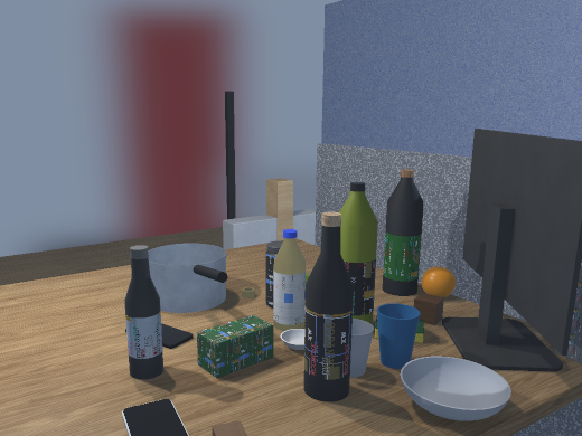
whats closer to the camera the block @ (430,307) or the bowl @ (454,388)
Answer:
the bowl
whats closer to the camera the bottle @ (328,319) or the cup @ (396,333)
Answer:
the bottle
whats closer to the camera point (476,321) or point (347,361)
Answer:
point (347,361)
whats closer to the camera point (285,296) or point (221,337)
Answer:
point (221,337)
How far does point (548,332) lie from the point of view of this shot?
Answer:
about 81.9 centimeters
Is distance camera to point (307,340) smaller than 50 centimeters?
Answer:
no
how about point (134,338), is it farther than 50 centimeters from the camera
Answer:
yes
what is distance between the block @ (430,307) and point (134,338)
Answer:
about 62.7 centimeters
